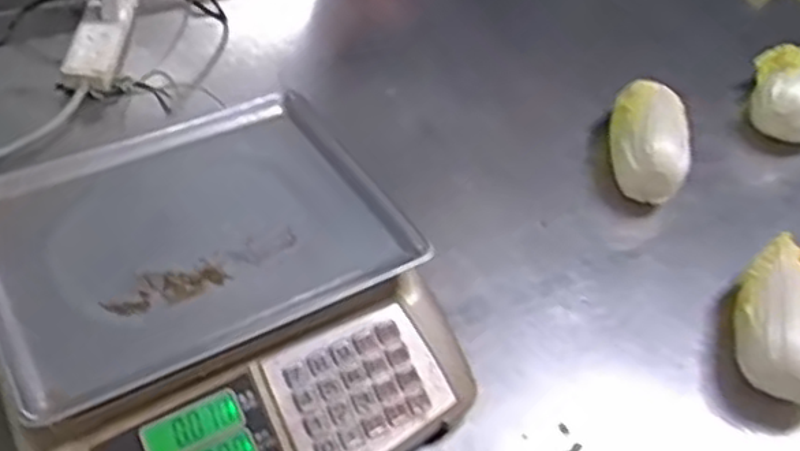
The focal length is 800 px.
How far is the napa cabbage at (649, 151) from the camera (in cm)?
88.0
